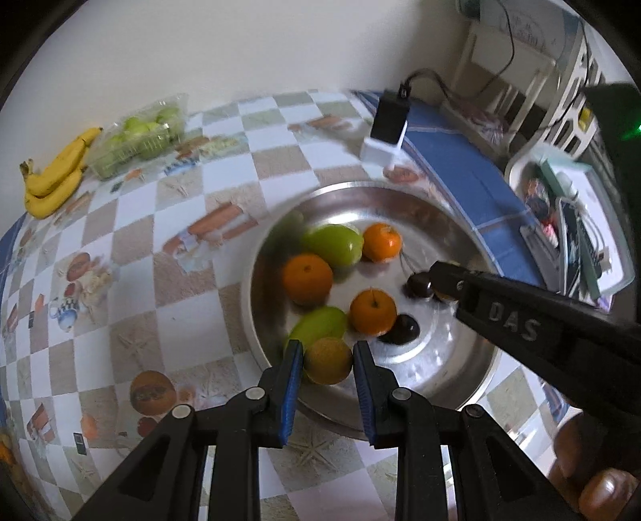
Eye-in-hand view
The spot at pixel [146, 209]: how much farther than the spot at pixel [492, 372] (metres)?
0.071m

i need the depth for the spot at pixel [210, 391]
In metres, please.
0.168m

Now find how far the spot at pixel [196, 381] is from the spot at pixel [454, 417]. In metres, please.
0.185m

Distance of the spot at pixel [454, 417] from the lens (metres)?
0.064m

